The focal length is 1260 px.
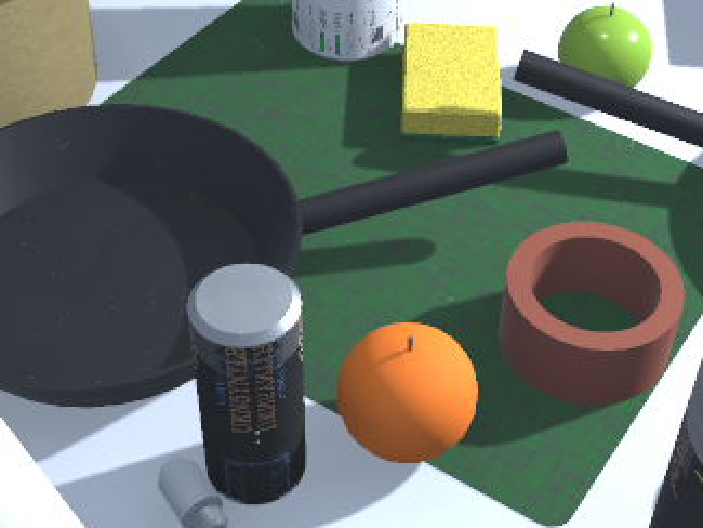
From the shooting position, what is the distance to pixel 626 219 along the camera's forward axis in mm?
823

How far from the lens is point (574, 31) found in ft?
2.903

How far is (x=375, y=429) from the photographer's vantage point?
2.119 feet

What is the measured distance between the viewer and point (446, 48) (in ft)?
2.974

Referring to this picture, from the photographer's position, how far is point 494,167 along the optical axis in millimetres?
763

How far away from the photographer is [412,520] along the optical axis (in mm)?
660

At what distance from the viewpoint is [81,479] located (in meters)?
0.677
